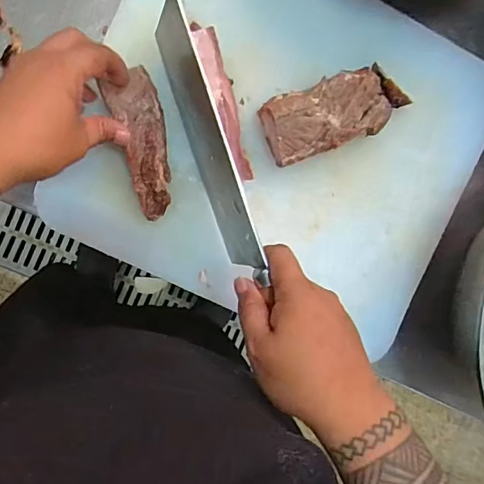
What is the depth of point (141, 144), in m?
0.411
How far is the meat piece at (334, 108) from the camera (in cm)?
43.7
